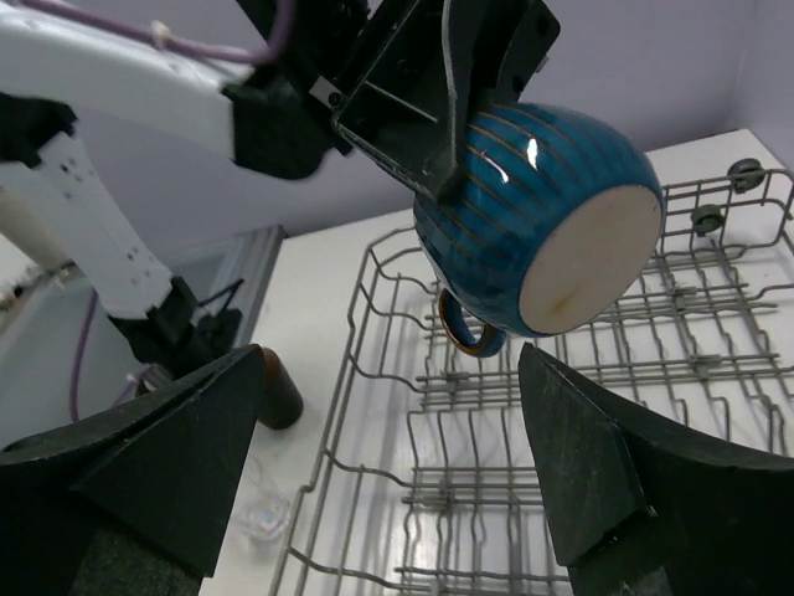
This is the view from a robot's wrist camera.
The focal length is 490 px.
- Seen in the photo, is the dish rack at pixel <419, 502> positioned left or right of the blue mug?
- left
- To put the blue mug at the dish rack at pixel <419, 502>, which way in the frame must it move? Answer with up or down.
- down
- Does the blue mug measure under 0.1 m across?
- yes
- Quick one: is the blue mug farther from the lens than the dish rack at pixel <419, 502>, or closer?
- closer
